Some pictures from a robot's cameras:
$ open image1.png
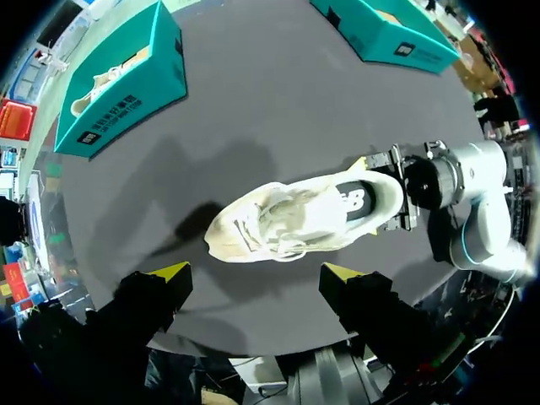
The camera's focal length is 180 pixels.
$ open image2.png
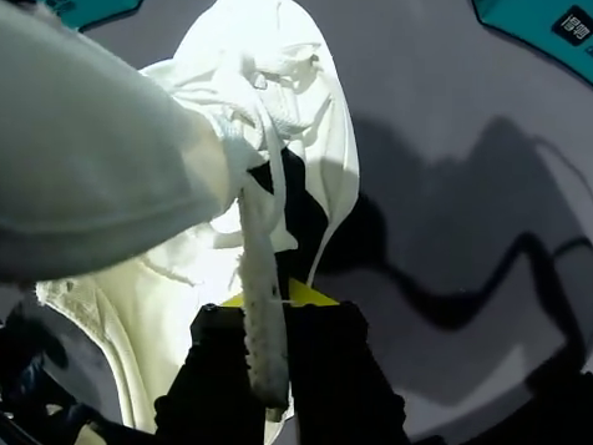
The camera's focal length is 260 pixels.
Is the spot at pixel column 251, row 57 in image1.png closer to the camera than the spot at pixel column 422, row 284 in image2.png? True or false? false
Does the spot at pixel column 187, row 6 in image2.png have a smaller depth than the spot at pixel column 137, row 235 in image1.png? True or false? true
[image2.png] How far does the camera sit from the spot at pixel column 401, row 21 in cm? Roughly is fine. 18 centimeters
